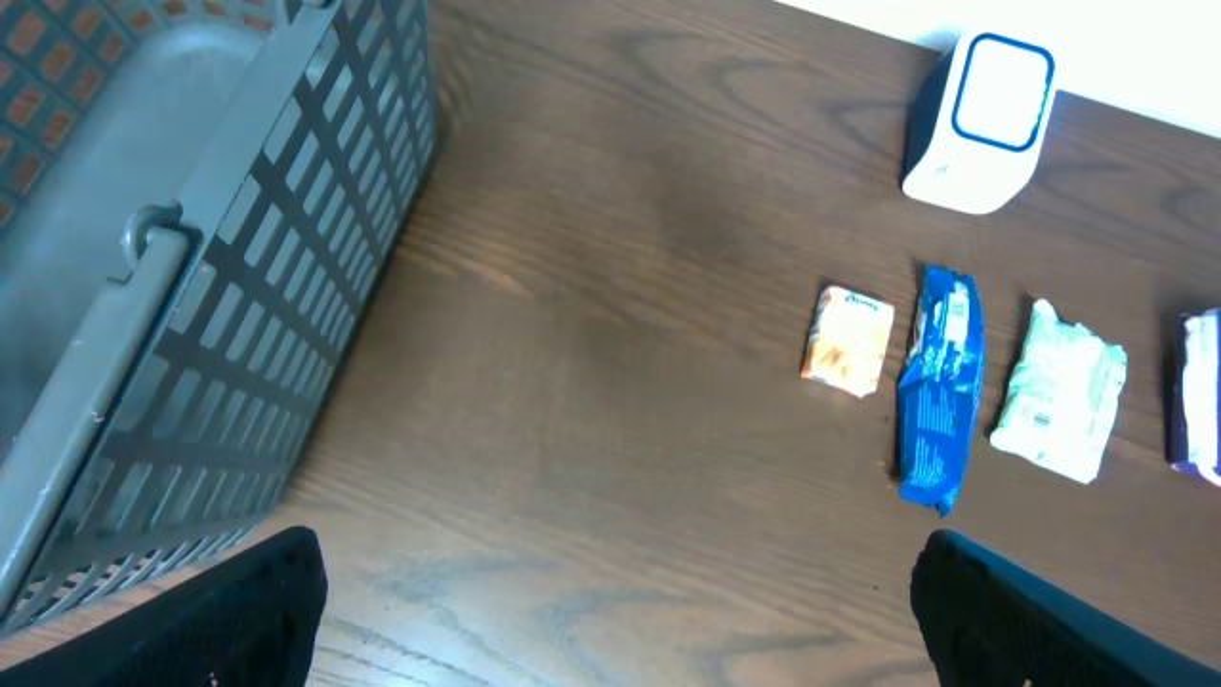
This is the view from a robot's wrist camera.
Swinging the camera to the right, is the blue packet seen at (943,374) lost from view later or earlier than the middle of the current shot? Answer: later
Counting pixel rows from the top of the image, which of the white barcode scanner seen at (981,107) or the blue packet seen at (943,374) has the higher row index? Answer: the blue packet
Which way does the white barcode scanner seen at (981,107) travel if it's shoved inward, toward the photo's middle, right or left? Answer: left
